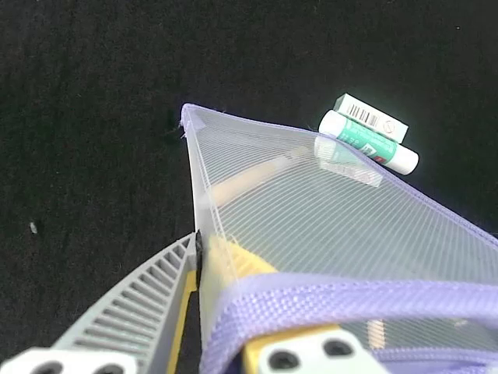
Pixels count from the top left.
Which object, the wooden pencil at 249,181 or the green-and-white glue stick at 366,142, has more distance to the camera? The green-and-white glue stick sits farther back.
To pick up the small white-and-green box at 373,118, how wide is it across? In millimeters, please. 16mm, roughly.
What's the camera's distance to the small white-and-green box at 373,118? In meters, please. Maybe 0.291m.
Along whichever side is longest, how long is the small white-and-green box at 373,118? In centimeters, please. About 6.4cm, I think.
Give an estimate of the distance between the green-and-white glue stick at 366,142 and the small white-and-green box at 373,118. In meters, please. Around 0.020m, point to point.
